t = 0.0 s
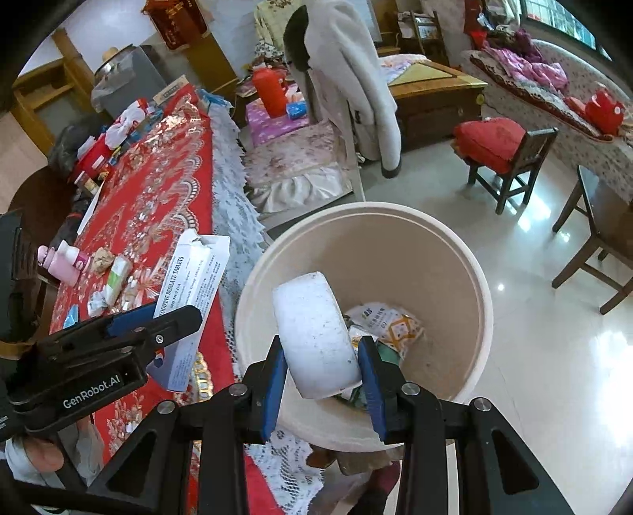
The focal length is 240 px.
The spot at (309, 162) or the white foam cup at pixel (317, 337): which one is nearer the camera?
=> the white foam cup at pixel (317, 337)
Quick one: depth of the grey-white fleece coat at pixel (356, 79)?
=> 399 mm
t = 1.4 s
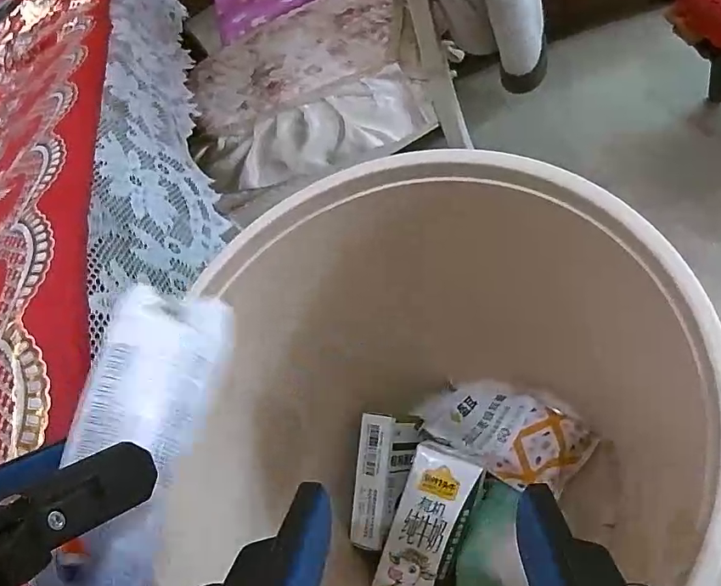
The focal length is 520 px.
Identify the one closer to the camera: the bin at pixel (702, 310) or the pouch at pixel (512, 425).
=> the bin
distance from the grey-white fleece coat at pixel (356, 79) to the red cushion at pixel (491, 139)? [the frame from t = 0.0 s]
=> 729 mm
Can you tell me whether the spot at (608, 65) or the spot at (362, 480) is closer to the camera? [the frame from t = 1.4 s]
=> the spot at (362, 480)
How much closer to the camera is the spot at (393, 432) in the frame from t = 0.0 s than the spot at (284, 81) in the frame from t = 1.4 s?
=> 692 mm
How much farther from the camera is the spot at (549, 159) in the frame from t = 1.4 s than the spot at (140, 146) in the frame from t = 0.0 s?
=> 480 mm
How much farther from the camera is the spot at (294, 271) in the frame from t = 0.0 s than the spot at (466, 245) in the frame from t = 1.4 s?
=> 47 mm
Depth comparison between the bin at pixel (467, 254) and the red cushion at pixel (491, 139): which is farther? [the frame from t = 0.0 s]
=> the red cushion
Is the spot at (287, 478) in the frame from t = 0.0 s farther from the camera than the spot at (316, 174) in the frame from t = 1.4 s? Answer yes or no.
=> no
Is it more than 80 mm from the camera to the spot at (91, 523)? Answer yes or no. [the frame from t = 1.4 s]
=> yes
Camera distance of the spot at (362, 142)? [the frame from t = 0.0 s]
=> 614 mm
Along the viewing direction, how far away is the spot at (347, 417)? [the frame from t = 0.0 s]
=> 273 mm
